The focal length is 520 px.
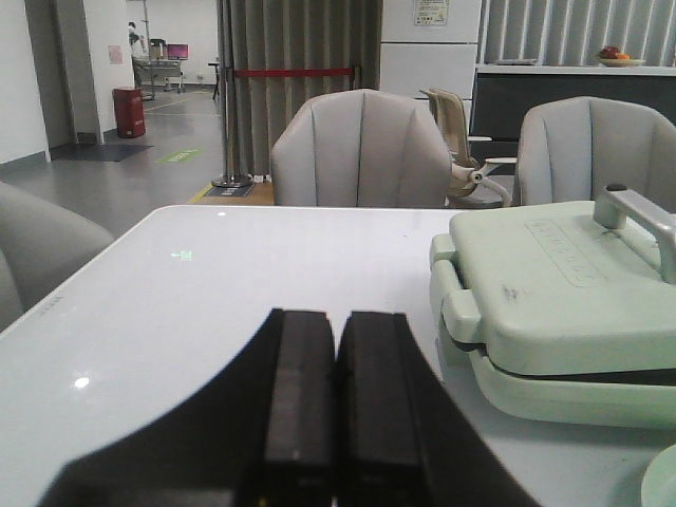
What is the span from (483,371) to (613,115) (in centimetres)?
121.9

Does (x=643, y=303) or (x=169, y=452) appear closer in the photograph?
(x=169, y=452)

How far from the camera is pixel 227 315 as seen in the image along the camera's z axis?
556 millimetres

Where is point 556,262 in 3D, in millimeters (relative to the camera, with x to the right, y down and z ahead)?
(179, 27, 429)

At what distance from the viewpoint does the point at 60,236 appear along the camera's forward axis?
28.29 inches

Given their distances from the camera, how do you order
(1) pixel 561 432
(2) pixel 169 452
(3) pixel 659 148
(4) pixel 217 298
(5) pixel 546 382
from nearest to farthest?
1. (2) pixel 169 452
2. (5) pixel 546 382
3. (1) pixel 561 432
4. (4) pixel 217 298
5. (3) pixel 659 148

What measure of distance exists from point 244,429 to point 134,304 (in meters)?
0.551

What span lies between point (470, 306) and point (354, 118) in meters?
1.142

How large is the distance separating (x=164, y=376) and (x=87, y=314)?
0.529 ft

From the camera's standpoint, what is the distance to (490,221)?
0.530m

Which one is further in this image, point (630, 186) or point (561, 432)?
point (630, 186)

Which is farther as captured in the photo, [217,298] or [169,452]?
[217,298]

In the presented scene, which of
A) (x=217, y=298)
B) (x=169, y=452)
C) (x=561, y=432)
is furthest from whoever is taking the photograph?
(x=217, y=298)

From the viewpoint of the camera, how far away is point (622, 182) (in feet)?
4.385

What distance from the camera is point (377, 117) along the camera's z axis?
1.465 metres

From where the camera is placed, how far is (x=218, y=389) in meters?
0.082

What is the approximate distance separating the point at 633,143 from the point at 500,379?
3.954 ft

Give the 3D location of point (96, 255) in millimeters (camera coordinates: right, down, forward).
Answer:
(-347, 36, 746)

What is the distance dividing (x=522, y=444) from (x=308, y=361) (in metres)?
0.339

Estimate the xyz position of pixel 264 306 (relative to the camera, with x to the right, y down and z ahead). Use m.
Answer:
(-0.083, 0.086, 0.576)

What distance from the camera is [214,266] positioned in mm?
681

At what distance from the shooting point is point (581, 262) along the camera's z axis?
423 millimetres

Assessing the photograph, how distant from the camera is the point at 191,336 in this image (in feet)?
1.692
